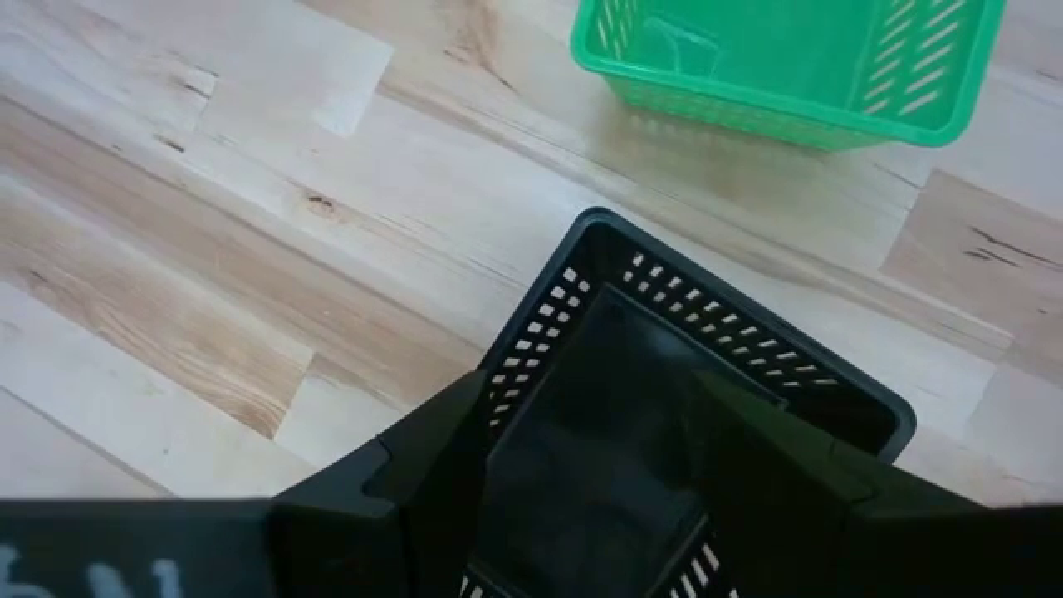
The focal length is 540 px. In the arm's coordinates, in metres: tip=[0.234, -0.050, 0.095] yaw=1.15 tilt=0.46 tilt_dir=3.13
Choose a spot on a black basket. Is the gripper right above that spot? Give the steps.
Black basket: pixel (665, 391)
Going straight down, the gripper lands at: (616, 366)
Gap right in the picture ≈ 0.018 m
Gap up in the picture ≈ -0.009 m
Picture right, in the arm's axes = (cos(yaw), sin(yaw)) = (cos(1.15), sin(1.15)) = (0.408, 0.913)
Picture up, in the arm's axes = (-sin(yaw), cos(yaw)) = (-0.913, 0.408)
Move = gap right · picture right + gap up · picture up = 0.018 · (0.408, 0.913) + (-0.009) · (-0.913, 0.408) = (0.016, 0.013) m
New position = tip + move = (0.234, -0.050) + (0.016, 0.013) = (0.250, -0.037) m
Length of the move = √(0.016² + 0.013²) = 0.021 m
Lined up (within 0.02 m)? 0.021 ≥ 0.02, so no
